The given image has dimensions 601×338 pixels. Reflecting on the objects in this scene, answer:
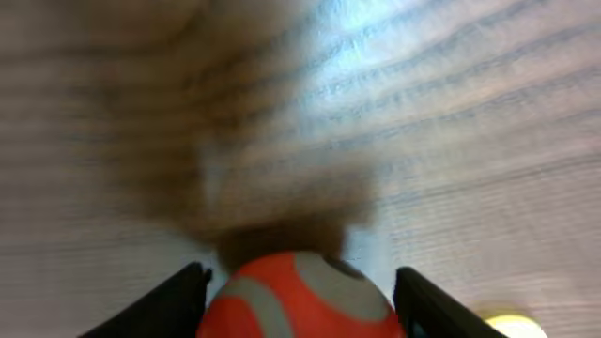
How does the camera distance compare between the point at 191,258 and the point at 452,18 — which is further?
the point at 191,258

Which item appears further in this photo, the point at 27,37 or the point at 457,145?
the point at 457,145

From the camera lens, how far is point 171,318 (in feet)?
0.232

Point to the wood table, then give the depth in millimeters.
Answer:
(470, 141), 102 millimeters

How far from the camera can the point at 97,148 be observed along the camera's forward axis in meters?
0.089

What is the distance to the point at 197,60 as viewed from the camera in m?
0.083

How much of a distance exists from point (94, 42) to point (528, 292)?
18.5 centimetres

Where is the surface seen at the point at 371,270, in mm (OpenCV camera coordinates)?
(27, 39, 118)

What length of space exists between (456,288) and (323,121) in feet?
0.308

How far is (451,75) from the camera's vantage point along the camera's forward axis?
0.092 m

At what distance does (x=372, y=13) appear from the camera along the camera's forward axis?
0.273 ft

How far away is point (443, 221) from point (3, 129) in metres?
0.142

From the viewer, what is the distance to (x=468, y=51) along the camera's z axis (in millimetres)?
90

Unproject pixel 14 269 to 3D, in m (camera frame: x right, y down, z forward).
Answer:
(-0.095, 0.033, 0.100)

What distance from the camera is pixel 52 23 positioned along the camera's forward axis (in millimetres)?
76

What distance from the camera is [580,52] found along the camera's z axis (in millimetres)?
94

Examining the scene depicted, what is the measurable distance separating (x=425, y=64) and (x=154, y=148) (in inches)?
3.33
